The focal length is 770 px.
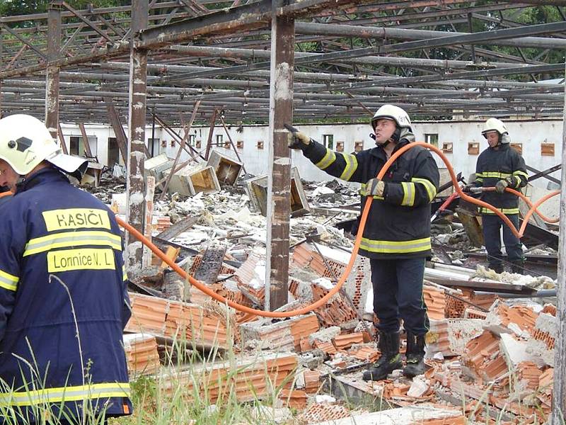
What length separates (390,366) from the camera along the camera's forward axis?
251 inches

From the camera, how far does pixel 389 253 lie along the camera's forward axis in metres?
6.19

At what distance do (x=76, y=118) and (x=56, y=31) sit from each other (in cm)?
1831

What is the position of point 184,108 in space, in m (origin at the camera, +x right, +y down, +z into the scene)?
(-3.35, -3.54, 26.03)

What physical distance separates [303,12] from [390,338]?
9.53 ft

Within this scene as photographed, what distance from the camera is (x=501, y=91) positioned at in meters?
18.2

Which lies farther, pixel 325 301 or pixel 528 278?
pixel 528 278

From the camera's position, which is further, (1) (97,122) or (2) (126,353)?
(1) (97,122)

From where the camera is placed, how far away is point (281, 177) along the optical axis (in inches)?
278

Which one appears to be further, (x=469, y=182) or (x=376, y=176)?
(x=469, y=182)

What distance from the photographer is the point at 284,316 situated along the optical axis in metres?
6.23

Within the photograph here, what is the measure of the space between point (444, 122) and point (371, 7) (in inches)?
686

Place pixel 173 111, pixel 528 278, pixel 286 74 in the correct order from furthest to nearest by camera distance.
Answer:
pixel 173 111
pixel 528 278
pixel 286 74

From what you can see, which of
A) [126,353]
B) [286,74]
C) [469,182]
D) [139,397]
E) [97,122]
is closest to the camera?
[139,397]

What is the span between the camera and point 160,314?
6602 millimetres

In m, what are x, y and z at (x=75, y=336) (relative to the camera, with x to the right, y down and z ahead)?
(-0.89, 0.53, 3.28)

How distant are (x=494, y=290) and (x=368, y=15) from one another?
8.74 meters

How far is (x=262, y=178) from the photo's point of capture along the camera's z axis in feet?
59.1

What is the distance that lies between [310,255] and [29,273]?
6304mm

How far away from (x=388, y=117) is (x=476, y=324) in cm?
209

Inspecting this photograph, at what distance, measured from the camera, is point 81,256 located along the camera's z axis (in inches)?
131

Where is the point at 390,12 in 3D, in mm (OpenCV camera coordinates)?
(2258, -4182, 16062)

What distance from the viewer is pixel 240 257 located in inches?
452
